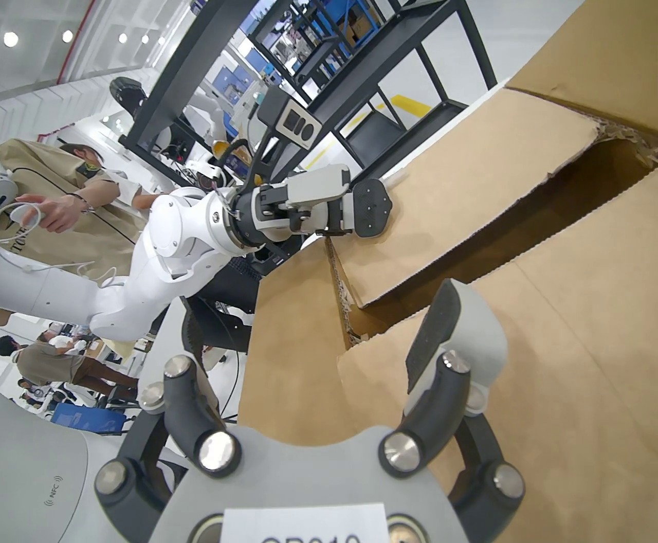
From the lens, the spot at (399, 337) is about 165 mm away.
Relative to the camera, the spot at (478, 513) sits at a depth of 52 mm.
The estimated depth of the spot at (328, 124) from the camera is 604 mm.
Between the spot at (464, 203) and the spot at (64, 253), the one that comes first in depth is the spot at (464, 203).
